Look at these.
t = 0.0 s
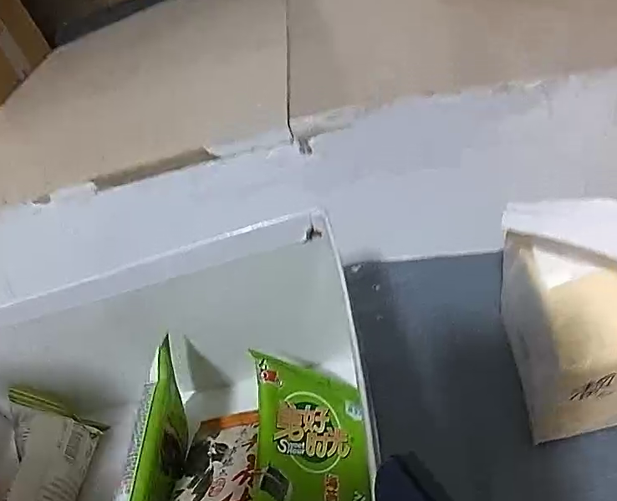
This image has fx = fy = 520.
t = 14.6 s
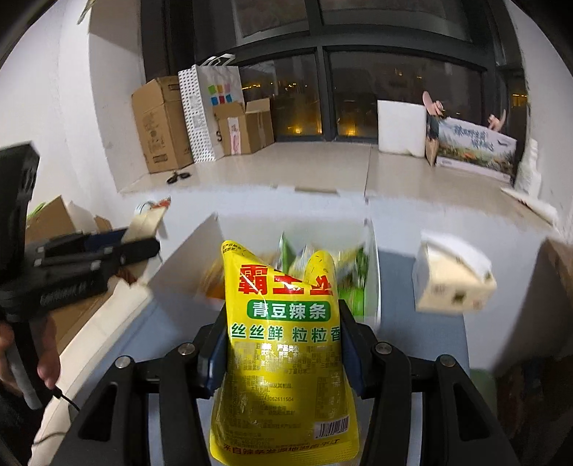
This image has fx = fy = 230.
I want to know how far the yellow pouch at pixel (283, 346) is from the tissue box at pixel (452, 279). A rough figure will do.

Roughly 11 inches.

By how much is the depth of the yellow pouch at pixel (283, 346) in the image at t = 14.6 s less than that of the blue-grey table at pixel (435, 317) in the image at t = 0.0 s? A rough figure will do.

10 inches.

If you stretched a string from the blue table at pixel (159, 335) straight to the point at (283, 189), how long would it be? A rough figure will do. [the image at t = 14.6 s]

Roughly 14 inches.

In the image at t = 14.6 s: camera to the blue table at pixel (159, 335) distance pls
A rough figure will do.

Roughly 12 inches.

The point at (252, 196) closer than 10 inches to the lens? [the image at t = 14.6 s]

No.

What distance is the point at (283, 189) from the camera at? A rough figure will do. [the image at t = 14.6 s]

Roughly 18 inches.

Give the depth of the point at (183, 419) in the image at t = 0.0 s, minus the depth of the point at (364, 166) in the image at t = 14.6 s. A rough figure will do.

-10 inches.

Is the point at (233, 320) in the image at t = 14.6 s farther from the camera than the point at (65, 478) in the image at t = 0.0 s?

No.

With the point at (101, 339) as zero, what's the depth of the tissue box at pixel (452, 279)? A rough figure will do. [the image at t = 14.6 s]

Roughly -11 inches.

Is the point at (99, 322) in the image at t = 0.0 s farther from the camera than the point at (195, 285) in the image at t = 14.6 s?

No.

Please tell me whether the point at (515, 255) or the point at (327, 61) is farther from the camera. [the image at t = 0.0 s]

The point at (327, 61).

